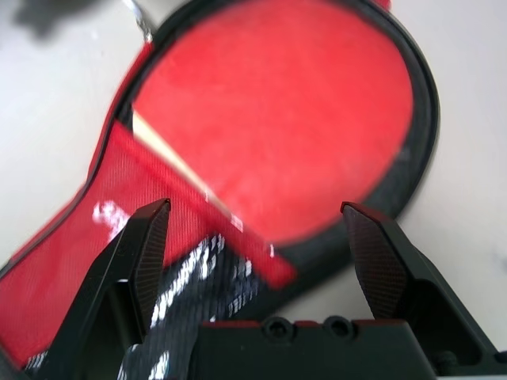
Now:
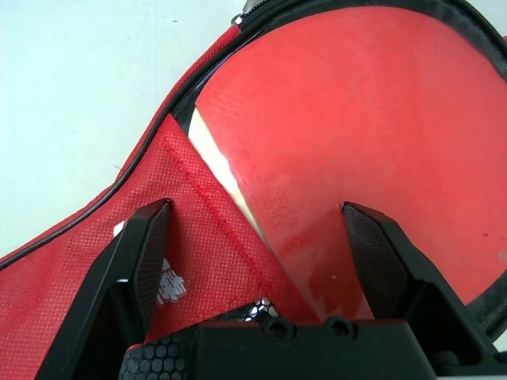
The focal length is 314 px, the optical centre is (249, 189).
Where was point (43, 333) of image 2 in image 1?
hidden
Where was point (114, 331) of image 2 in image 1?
on the gripper
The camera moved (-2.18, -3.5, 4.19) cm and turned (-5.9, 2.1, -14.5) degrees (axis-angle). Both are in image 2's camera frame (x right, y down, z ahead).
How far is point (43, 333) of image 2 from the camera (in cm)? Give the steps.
Match in image 1: hidden, so can't triangulate
Depth: about 11.4 cm
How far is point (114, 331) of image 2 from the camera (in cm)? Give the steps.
Match in image 1: it moves with the camera, so can't triangulate
Depth: about 7.7 cm
